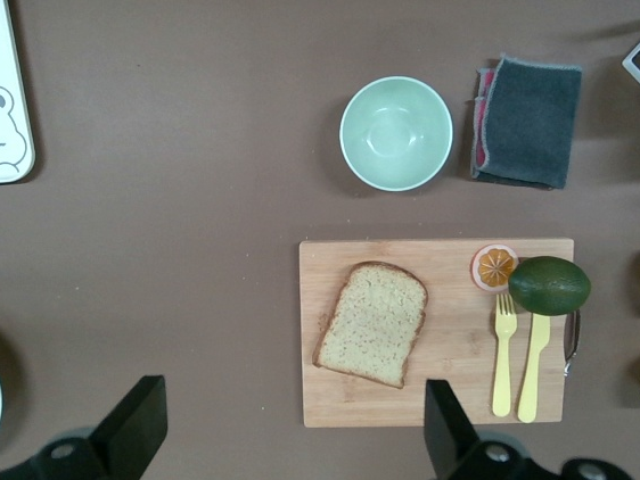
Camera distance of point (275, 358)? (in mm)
562
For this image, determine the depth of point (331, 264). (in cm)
52.9
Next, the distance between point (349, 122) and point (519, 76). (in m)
0.203
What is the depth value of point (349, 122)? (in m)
0.478
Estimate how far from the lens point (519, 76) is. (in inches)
19.2
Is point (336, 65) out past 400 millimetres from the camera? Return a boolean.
true
